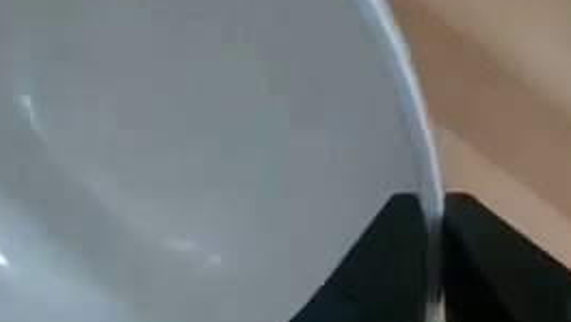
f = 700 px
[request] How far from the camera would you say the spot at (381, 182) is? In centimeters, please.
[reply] approximately 12.6 cm
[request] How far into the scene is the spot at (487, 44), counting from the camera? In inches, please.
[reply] approximately 10.3 in
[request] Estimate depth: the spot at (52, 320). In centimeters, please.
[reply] approximately 16.9 cm
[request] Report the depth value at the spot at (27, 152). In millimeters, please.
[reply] approximately 165 mm
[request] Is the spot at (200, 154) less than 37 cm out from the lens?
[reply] yes
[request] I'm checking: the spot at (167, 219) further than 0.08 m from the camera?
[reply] yes
